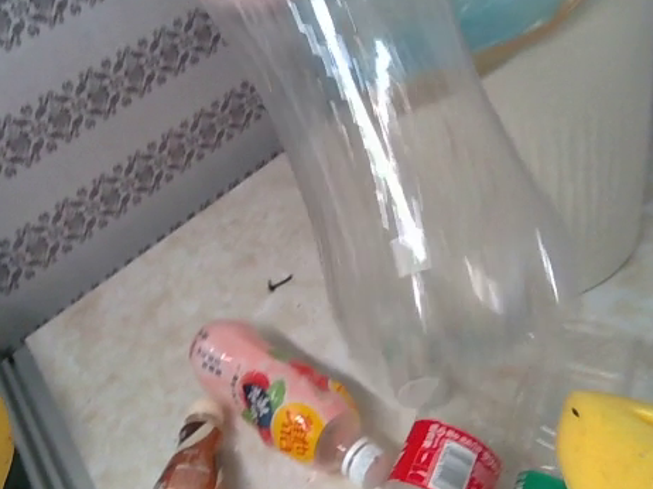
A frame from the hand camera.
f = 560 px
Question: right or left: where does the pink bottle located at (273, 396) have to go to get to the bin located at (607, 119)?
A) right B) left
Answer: A

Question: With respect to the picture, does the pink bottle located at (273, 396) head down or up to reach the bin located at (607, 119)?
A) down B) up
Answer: B

